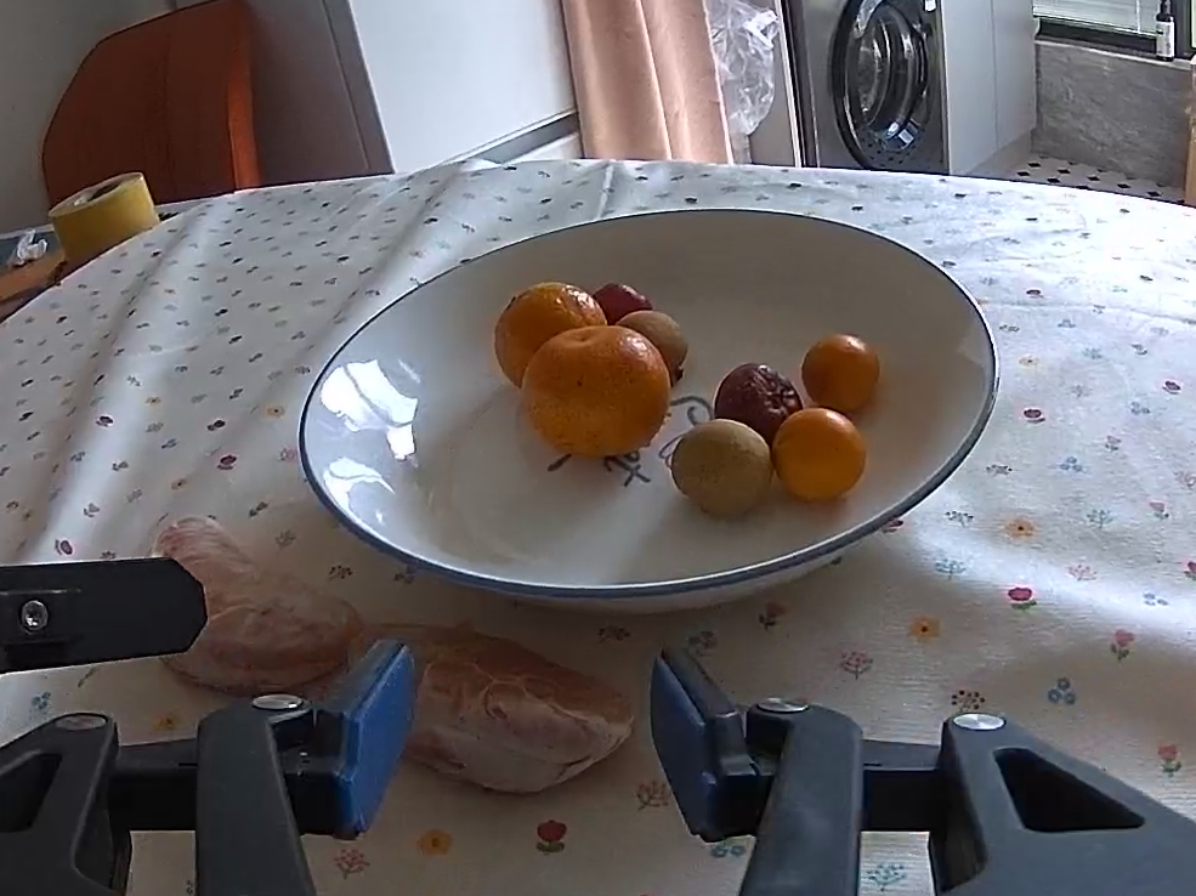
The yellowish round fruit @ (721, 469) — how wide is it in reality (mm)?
29
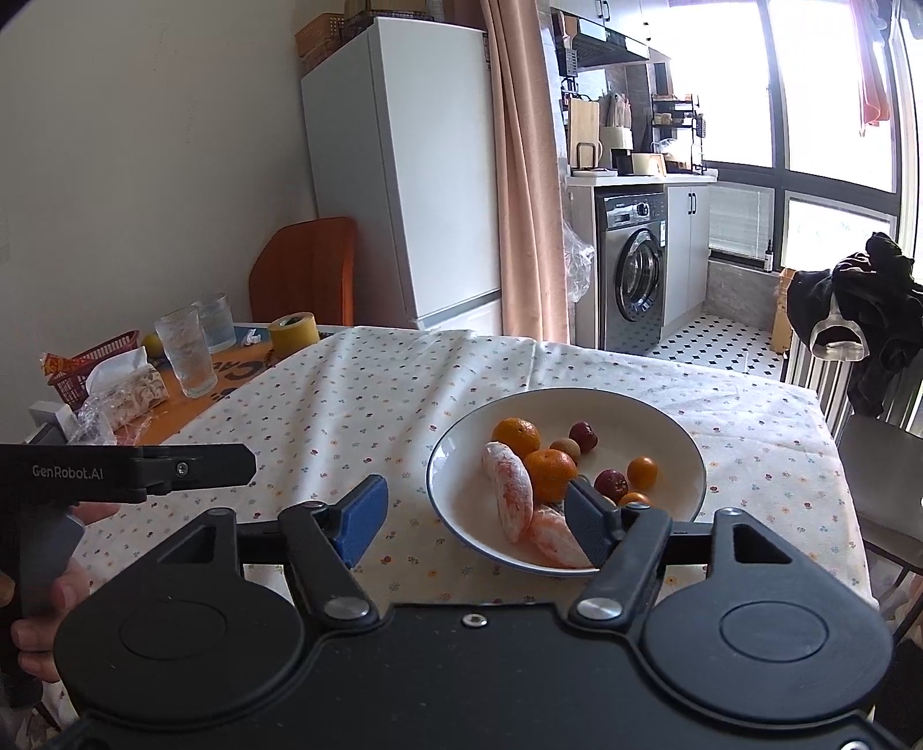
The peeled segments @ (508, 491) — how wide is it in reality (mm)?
25
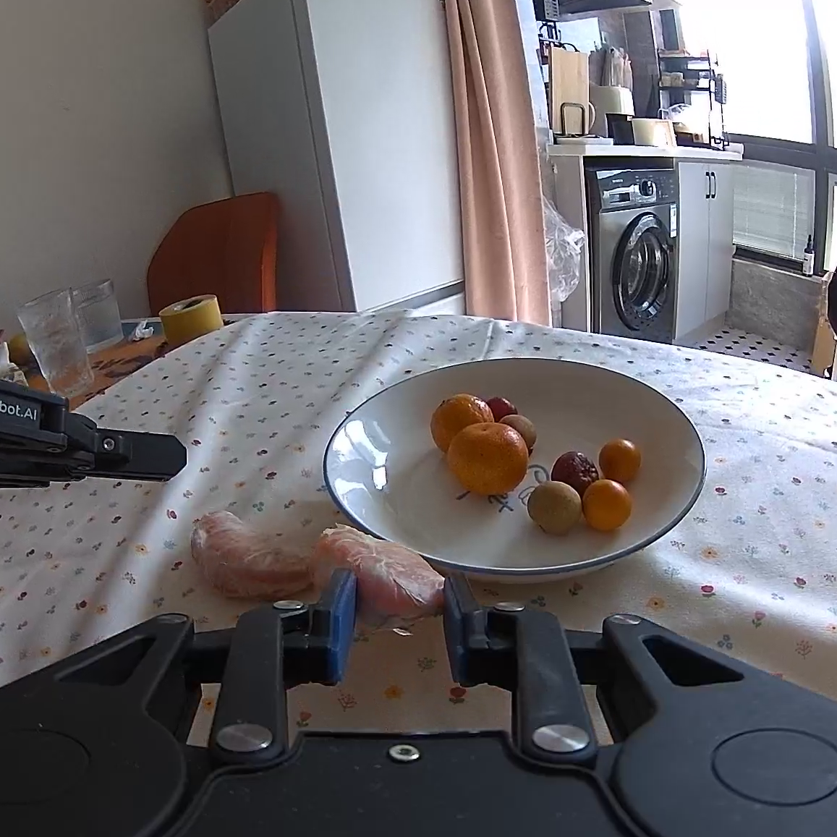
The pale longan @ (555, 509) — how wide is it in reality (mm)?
28
